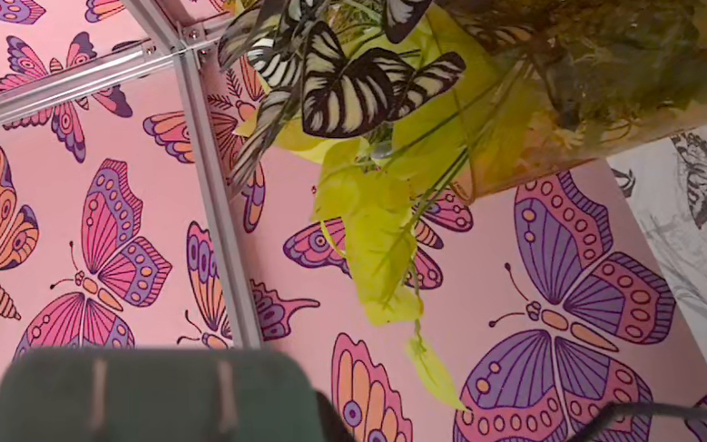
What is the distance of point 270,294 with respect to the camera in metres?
0.769

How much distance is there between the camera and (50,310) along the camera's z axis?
0.780 meters

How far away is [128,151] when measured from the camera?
0.800m

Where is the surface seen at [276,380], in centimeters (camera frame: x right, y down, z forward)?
(-1.0, 1.7, 7.9)

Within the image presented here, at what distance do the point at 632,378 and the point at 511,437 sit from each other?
12.4 centimetres

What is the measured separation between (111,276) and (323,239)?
27.8cm

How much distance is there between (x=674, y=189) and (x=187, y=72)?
0.510 metres

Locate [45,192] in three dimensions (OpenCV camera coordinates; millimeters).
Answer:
(-426, -27, 799)

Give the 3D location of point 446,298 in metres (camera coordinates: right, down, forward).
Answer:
(0.087, 0.070, 0.762)

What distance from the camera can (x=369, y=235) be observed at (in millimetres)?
383

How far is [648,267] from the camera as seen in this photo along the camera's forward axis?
75.6 cm

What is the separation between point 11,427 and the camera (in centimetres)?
6.8

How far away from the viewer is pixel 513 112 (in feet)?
1.228

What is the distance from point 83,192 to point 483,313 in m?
0.503

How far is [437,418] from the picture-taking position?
74.6 centimetres

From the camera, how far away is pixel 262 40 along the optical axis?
0.277m

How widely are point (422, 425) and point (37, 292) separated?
48.7cm

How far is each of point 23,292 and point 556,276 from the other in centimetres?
64.0
